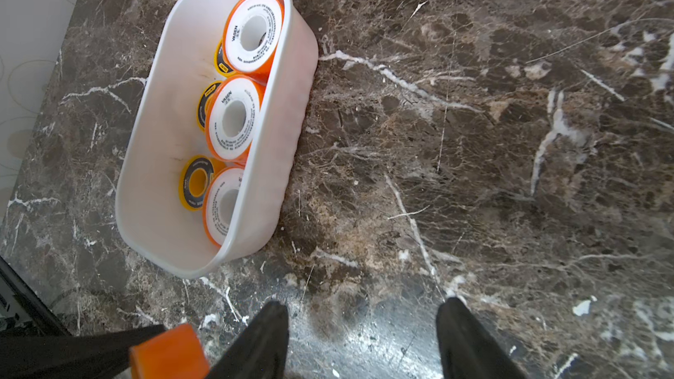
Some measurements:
<question>Side of the white storage box @ (161,228) with respect to the end effector: left or right?</question>
<answer>left</answer>
<question>For the tool to point directly at the sealing tape @ (252,34), does it move up or down in the camera picture?</question>
<answer>up</answer>
<question>What's the approach distance from the fingertips to the white storage box @ (161,228)? (Unit: centimeters)</question>
<answer>15.1</answer>
<question>Relative to the TCP, is the sealing tape @ (252,34) off to the right? Yes or no?</question>
<answer>No.</answer>
